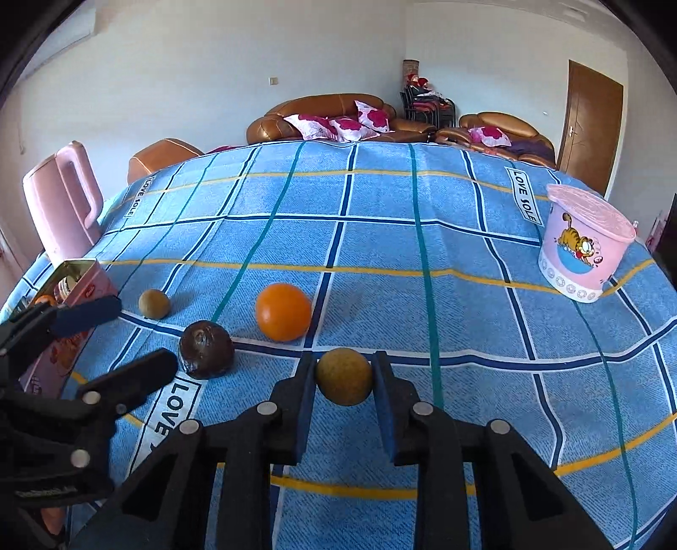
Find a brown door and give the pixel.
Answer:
[590, 123]

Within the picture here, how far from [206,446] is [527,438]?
0.150 metres

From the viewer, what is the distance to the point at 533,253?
0.224 meters

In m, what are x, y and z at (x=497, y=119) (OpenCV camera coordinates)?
(2.027, -2.234, 2.380)

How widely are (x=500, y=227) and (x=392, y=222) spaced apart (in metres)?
0.127

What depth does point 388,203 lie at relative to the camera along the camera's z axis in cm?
27.4

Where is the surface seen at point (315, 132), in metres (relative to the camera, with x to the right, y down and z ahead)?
(-0.218, -1.314, 1.859)

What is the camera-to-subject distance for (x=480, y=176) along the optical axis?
273 millimetres

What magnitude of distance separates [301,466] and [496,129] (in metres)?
3.549

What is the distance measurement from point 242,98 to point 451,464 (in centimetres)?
277.2

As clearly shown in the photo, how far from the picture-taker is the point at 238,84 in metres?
1.717

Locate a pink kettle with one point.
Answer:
(59, 207)

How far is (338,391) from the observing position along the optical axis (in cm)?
10.5

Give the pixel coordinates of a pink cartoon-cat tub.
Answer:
[585, 250]

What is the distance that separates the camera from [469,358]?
141 mm

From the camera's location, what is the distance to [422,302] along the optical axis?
0.584 feet

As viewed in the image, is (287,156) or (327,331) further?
(287,156)

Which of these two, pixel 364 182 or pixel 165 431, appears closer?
pixel 165 431

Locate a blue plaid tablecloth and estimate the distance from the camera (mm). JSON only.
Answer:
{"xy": [465, 220], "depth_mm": 255}

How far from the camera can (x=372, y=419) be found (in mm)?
121

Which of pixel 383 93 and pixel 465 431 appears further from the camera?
pixel 383 93
